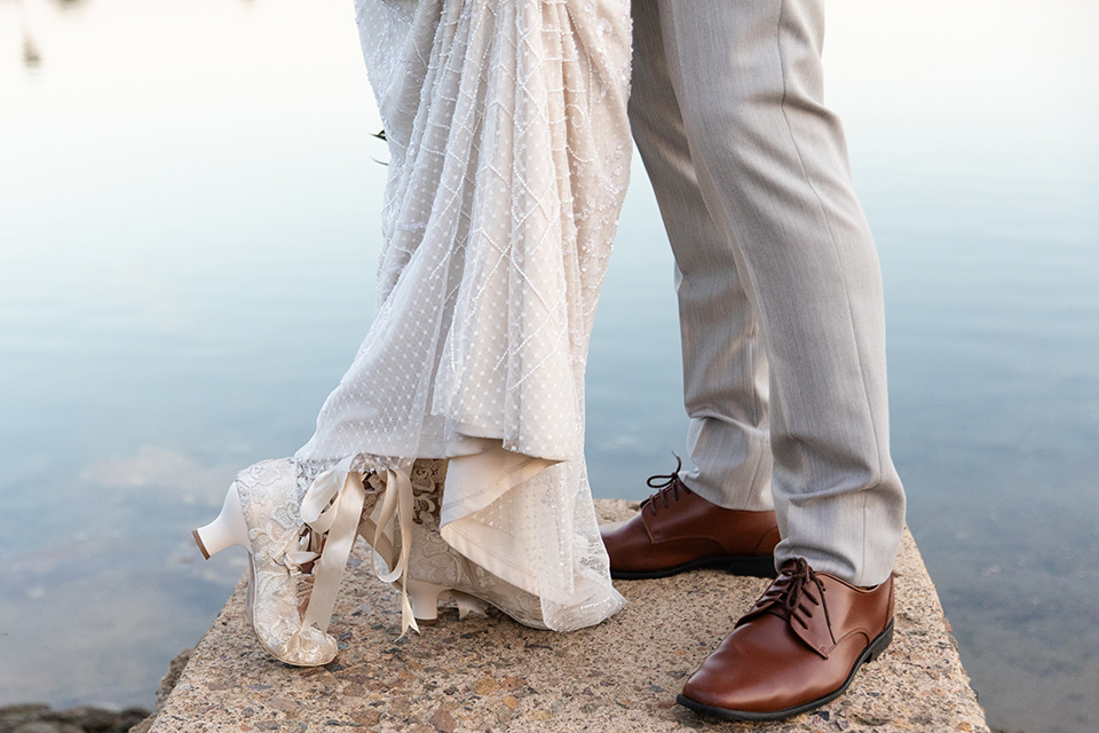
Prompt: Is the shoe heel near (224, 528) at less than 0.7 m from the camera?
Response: no

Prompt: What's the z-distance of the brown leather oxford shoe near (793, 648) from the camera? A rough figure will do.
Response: about 1.7 m

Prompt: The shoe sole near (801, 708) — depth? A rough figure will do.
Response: about 1.7 m

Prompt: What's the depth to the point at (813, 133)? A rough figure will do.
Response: about 1.7 m

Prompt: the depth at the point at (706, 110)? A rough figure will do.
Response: about 1.7 m

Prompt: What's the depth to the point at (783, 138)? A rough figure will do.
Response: about 1.7 m

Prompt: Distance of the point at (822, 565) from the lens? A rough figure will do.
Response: about 1.8 m

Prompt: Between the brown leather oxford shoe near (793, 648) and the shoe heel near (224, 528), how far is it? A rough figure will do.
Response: about 0.7 m

